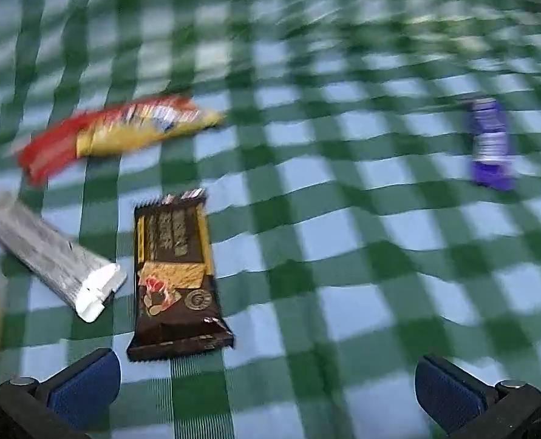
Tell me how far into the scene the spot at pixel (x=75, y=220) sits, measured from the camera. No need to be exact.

Looking through the camera, the spot at pixel (x=75, y=220) is about 12 inches away.

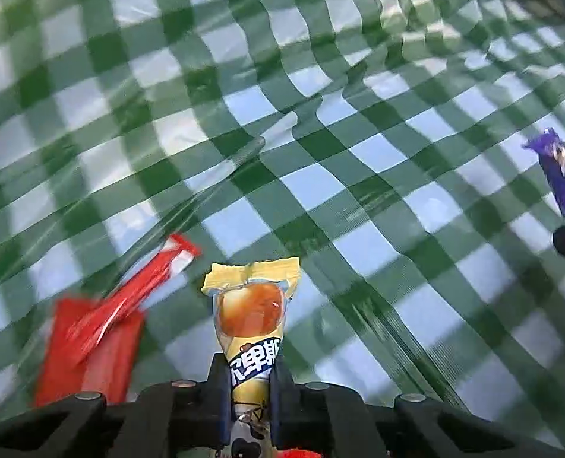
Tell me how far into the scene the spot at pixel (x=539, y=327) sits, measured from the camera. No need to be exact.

Looking through the camera, the spot at pixel (x=539, y=327) is about 9 inches away.

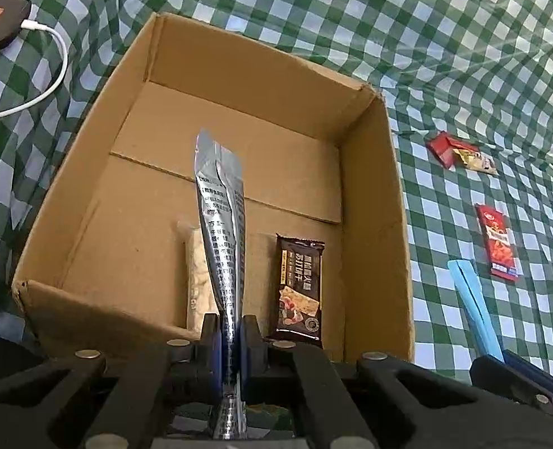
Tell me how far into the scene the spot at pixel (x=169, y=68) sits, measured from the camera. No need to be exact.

Looking through the camera, the spot at pixel (x=169, y=68) is about 18 inches away.

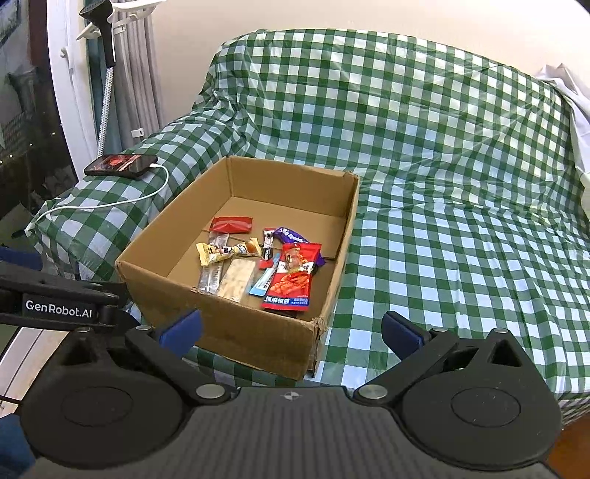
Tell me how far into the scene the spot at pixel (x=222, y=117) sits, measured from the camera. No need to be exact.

Looking through the camera, the spot at pixel (x=222, y=117) is about 28 inches away.

